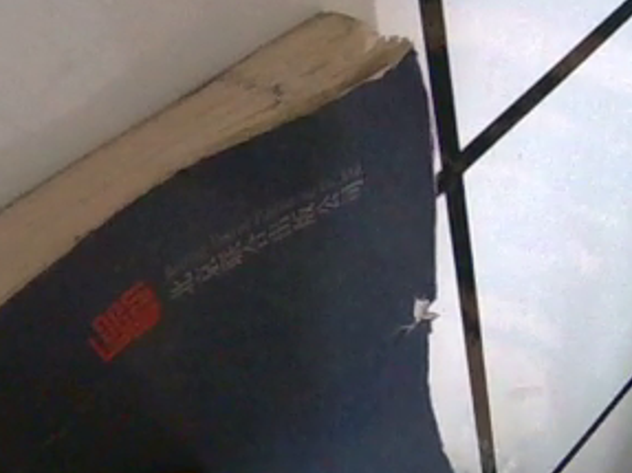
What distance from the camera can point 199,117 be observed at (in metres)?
0.079

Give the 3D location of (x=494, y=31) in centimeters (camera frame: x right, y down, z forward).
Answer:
(2.2, -2.6, 11.4)

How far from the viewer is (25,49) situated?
2.62 inches

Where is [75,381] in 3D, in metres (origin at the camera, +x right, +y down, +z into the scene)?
(-0.021, 0.013, 0.074)

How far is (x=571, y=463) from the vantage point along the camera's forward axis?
0.659 feet

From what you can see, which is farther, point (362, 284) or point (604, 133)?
point (604, 133)

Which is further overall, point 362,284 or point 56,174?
point 362,284

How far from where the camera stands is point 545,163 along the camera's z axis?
138 millimetres

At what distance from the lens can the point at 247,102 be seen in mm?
80

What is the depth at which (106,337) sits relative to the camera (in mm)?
75

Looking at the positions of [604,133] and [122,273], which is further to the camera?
[604,133]

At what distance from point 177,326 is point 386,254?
0.090 ft

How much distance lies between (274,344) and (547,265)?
7.5 cm

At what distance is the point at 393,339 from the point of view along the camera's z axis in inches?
4.16

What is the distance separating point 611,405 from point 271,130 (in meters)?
0.151

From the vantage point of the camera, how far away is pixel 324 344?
0.097m

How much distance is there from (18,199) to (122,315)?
0.54 inches

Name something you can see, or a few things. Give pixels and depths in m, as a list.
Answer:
- blue cover (298, 313): 0.091 m
